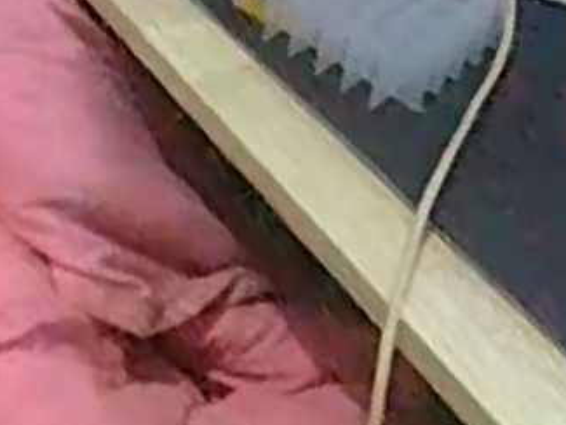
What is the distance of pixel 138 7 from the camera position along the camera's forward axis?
748 millimetres

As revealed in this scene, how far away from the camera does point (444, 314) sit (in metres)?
0.589

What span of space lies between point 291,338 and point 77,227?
0.586 feet

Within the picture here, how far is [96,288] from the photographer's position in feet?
2.244

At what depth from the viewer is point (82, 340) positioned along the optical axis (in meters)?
0.686

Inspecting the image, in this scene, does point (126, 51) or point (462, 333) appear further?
point (126, 51)

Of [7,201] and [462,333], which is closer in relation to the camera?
[462,333]

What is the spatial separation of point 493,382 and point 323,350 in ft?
0.797

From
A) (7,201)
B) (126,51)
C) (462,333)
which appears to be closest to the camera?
(462,333)

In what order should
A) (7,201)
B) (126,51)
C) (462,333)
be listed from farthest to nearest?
(126,51), (7,201), (462,333)

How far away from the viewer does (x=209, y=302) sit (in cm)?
77.9

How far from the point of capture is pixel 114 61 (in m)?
0.758

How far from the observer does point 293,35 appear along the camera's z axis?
703mm

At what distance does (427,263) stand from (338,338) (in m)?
0.205

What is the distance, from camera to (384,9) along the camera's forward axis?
71.3 centimetres

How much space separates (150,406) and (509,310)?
19.1 centimetres

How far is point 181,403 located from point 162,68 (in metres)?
0.177

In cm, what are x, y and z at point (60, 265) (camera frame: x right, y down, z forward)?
(-11.4, 2.7, 67.7)

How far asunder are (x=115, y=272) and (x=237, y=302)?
0.117 meters

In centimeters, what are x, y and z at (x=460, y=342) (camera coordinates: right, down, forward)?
(7.5, 5.5, 58.0)

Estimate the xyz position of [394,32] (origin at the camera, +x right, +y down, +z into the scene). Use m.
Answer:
(0.058, -0.095, 0.706)

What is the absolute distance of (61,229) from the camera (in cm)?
67.3
